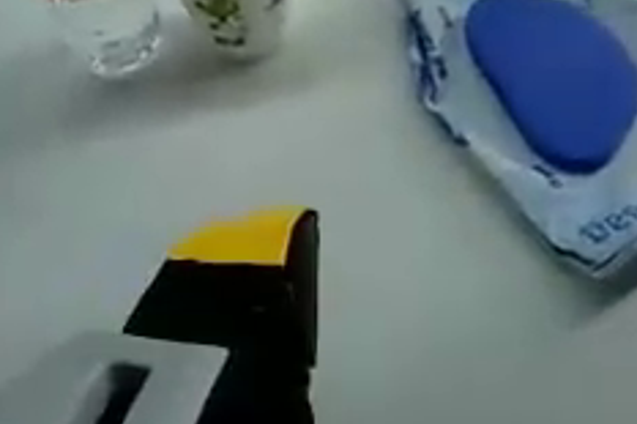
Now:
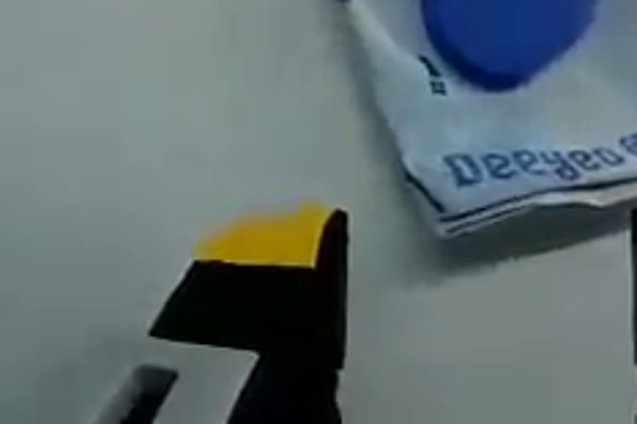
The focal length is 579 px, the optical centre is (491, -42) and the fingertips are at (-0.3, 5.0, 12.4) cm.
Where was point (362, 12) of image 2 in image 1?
[481, 149]
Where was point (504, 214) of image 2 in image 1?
[632, 252]
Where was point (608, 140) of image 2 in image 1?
out of view
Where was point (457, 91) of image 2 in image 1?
[570, 181]
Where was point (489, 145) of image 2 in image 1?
[605, 210]
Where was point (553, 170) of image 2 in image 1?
out of view
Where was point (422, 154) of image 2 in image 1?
[563, 232]
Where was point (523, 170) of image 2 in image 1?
[634, 219]
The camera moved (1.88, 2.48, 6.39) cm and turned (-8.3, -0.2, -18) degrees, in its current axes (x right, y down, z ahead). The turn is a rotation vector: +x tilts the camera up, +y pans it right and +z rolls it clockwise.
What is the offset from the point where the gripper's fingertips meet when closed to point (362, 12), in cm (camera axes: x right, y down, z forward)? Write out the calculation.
Match in image 1: (481, 149)
Lens distortion: small
With the camera's turn undone = (481, 149) rotated by (8.3, 0.2, 18) degrees = (440, 49)
Disparity in x = 440 - 362 = 78 px
Pixels from centre = 440 - 491 = -51 px
Depth = (focal length * move right - pixels from centre * move ahead) / disparity = (579 * 1.88 - (-51) * 6.39) / 78 = (1088.52 - (-325.89)) / 78 = 1414.41 / 78 = 18.1 cm
Right of the camera = (x - centre x) * depth / focal length = (362 - 491) * 18.1 / 579 = -4.0 cm
Down from the camera = (y - centre y) * depth / focal length = (12 - (-42)) * 18.1 / 579 = 1.7 cm
From the fingertips = (right, down, depth) - fingertips = (-4.0, 1.7, 18.1) - (-0.3, 5.0, 12.4) = (-3.7, -3.3, 5.7) cm
Between the fingers? no
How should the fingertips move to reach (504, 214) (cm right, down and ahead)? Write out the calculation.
Match in image 1: (632, 252)
Lens distortion: too large to triangulate
Estimated depth ~ 14.2 cm
Right of the camera ~ 0.3 cm
Down from the camera ~ 6.7 cm
From the fingertips = (right, down, depth) - fingertips = (0.3, 6.7, 14.2) - (-0.3, 5.0, 12.4) = (0.6, 1.7, 1.8) cm
Between the fingers? no
